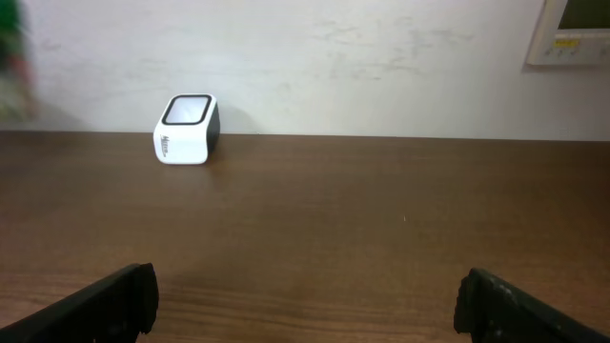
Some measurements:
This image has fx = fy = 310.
Distance from camera to point 339,231: does it exceed 0.2 metres?
(A) No
(B) Yes
B
What's the range from the camera to point 142,151?
(A) 1.382 metres
(B) 0.581 metres
(C) 0.896 metres
(D) 2.133 metres
B
Could you tell me how far apart point 238,15 and point 579,223 really are?
(A) 0.177 metres
(B) 0.098 metres
(C) 0.322 metres
(D) 0.584 metres
D
Could you check which is nearer to the camera, point 238,15 or point 41,232?
(A) point 238,15
(B) point 41,232
B
Okay, how far behind point 333,326 does point 579,223 sit?
(A) 0.115 metres
(B) 0.065 metres
A
I need to know if point 228,303 is closer than 0.22 metres to the camera.
(A) No
(B) Yes
A
how far is point 228,303 from point 41,232 in real life
(A) 0.274 metres
(B) 0.085 metres
(C) 0.153 metres
(D) 0.490 metres
A
Point 142,151 from point 339,231, distance?
(A) 0.744 metres
(B) 1.325 metres
(C) 0.235 metres
(D) 0.418 metres
D
